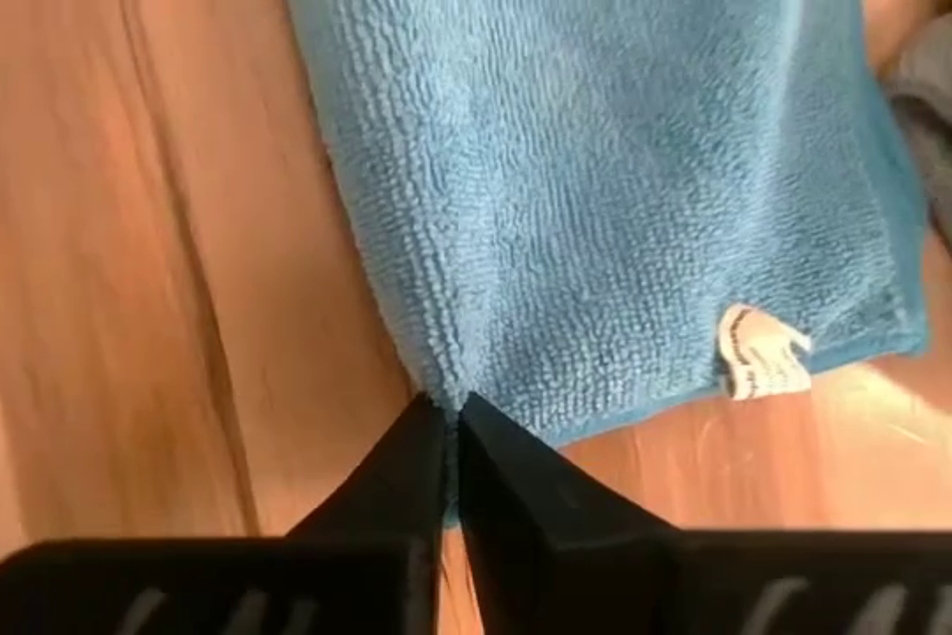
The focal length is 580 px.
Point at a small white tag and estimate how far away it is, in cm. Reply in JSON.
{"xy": [757, 353], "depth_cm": 13.2}
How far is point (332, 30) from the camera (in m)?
0.115
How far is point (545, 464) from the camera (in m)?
0.075
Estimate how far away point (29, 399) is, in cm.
11.4
